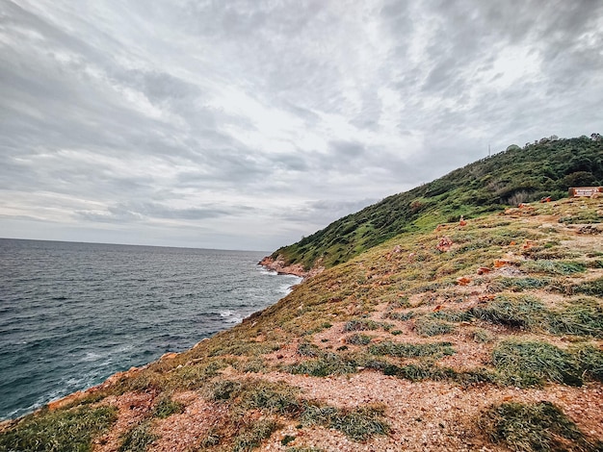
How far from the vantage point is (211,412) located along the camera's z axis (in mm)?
10320

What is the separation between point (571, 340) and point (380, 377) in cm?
731

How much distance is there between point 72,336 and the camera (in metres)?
30.7

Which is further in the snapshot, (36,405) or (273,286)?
(273,286)

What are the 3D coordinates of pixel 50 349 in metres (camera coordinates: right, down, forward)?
(-24.56, 12.12, 27.11)

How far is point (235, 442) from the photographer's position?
324 inches

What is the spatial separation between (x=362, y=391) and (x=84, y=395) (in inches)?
562

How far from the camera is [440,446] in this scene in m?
7.06

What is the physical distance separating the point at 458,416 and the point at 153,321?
127 ft

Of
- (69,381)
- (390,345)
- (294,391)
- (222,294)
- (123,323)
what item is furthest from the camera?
(222,294)

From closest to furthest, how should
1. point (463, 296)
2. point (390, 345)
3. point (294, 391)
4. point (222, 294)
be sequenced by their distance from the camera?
1. point (294, 391)
2. point (390, 345)
3. point (463, 296)
4. point (222, 294)

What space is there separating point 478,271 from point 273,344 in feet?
49.9

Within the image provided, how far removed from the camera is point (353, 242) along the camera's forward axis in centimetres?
7206

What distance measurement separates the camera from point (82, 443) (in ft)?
30.4

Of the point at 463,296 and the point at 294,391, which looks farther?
the point at 463,296

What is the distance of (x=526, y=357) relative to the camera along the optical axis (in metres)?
9.99

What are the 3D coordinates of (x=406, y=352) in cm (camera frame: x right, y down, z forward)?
(473, 573, 1252)

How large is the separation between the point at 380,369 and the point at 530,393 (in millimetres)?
4929

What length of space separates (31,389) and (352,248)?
56667 millimetres

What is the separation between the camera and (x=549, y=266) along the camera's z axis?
16734 mm

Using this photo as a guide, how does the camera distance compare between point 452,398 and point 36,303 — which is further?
point 36,303

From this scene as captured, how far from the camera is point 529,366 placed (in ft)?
31.1

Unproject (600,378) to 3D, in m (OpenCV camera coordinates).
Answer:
(9.07, 4.63, 8.40)
